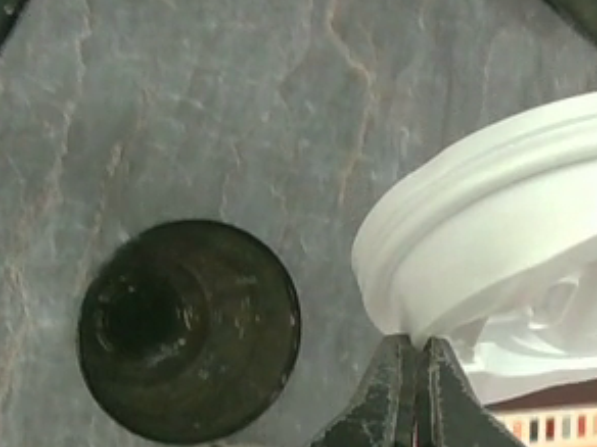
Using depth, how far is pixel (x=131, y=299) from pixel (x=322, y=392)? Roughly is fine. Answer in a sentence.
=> I'd say 118 millimeters.
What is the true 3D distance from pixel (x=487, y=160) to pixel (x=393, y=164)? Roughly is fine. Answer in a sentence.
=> I'd say 354 millimeters.
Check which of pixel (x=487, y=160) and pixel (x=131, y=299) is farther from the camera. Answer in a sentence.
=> My answer is pixel (x=131, y=299).
